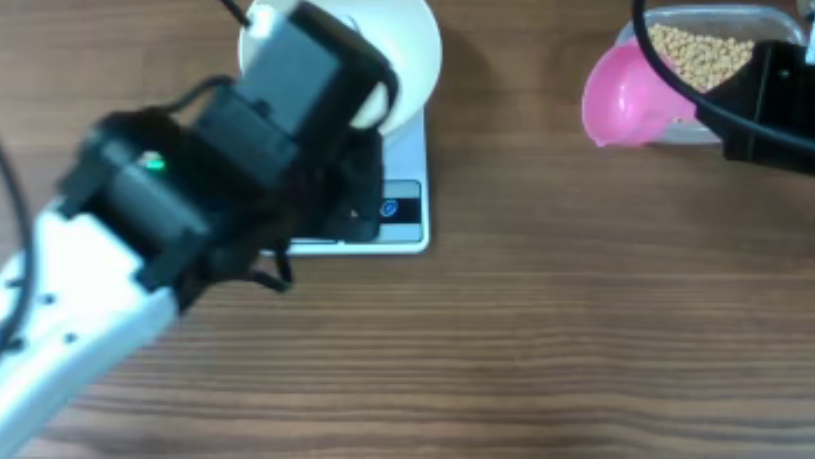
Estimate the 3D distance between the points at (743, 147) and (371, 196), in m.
0.204
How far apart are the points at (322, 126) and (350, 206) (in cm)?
10.9
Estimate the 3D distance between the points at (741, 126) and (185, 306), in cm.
32.7
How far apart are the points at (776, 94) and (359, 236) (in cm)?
24.0
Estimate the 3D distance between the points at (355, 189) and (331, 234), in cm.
2.9
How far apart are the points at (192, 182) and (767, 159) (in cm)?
33.1
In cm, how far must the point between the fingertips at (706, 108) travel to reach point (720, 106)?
1.4
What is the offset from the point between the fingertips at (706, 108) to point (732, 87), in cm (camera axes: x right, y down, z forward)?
0.3, -1.0, -3.3
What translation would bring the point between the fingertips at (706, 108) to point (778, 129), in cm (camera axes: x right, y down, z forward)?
0.0, 2.1, -10.2
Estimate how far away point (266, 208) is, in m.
0.467
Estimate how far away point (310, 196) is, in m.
0.566
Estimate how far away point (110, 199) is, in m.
0.445
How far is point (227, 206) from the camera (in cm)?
44.6
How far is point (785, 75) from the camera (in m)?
0.579
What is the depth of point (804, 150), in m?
0.582
